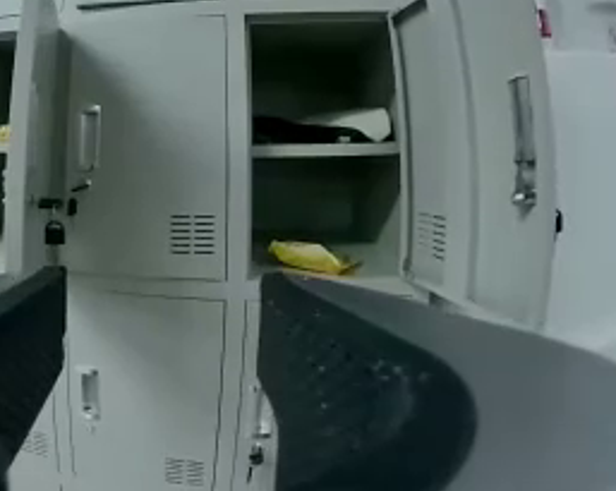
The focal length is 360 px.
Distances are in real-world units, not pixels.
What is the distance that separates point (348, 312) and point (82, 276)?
561 mm

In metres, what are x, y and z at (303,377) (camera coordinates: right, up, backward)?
(0.000, -0.031, -0.094)

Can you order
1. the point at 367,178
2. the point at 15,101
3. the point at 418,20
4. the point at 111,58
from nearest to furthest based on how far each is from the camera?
the point at 15,101, the point at 111,58, the point at 418,20, the point at 367,178

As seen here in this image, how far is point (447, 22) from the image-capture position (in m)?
0.430

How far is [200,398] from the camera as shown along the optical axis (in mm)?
607

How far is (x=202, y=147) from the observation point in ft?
1.679

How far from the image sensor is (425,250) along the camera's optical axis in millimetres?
579

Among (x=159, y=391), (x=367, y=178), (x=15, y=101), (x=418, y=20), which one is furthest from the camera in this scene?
(x=367, y=178)

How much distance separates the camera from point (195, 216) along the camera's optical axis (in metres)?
0.534

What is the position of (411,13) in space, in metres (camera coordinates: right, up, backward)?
(0.181, 0.329, -0.498)

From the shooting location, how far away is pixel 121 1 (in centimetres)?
42.4

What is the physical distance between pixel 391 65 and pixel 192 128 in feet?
1.328

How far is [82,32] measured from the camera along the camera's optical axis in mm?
419

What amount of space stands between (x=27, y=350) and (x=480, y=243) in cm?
48.9

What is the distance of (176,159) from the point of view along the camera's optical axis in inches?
19.95

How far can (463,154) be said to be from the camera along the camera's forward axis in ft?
1.533

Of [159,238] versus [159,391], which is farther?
[159,391]

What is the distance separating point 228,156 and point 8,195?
1.047 ft

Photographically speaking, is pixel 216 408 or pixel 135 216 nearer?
pixel 135 216

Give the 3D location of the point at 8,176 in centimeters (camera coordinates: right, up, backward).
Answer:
(-28.0, 4.6, -26.8)

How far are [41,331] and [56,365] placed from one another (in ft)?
0.056
